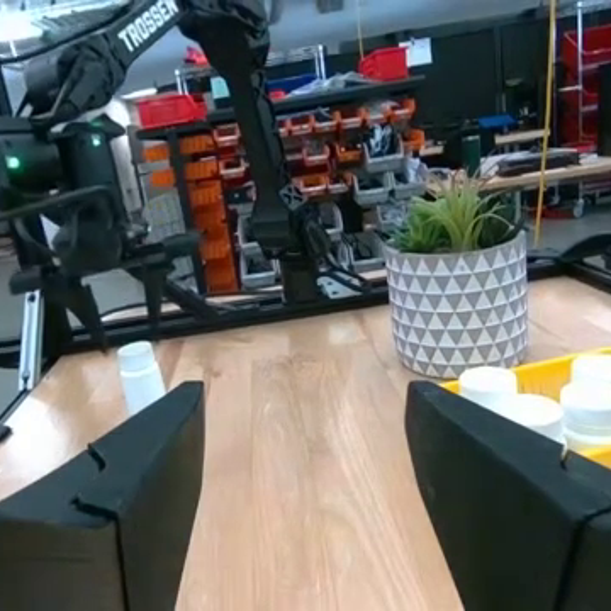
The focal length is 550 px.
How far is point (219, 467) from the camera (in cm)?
45.2
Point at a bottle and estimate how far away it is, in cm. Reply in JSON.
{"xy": [140, 372], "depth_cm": 54.2}
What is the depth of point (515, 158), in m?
2.418
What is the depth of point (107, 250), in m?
0.469
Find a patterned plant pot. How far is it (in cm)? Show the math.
Location: (457, 291)
Edge pixels: (392, 314), (526, 302)
Apparent size = √((526 - 392)² + (314 - 302)²) = 135 px
Physical size ≈ 12.4 cm
Distance = focal length · physical size / apparent size = 550 · 12.4 / 135 = 50.5 cm
